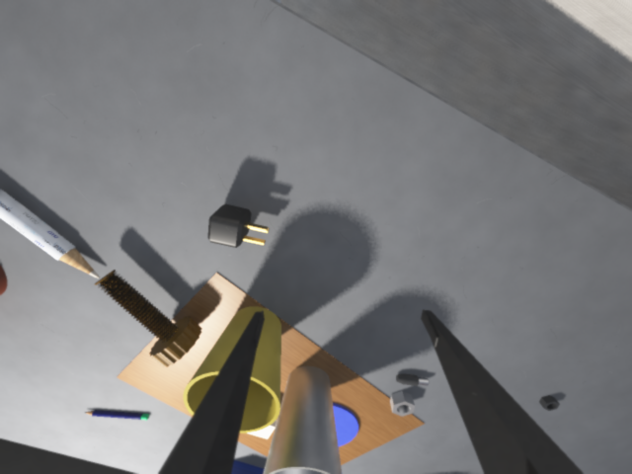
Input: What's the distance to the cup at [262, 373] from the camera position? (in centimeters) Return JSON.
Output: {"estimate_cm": 20.9}
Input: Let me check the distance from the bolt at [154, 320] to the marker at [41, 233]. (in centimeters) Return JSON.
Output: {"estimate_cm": 12.4}
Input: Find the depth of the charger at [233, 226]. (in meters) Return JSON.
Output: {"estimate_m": 0.206}
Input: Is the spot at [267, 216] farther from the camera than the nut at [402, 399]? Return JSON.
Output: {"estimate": false}
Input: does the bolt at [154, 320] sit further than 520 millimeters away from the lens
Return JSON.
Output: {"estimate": false}
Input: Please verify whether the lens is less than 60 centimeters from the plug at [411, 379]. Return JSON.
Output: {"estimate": true}
